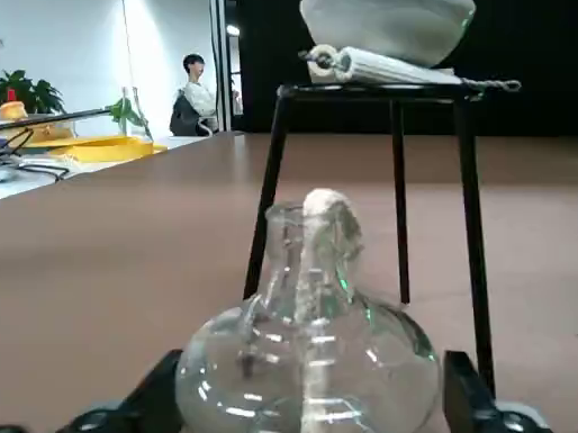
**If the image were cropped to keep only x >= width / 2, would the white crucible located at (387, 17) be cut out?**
No.

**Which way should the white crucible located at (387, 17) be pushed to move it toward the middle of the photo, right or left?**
Left.

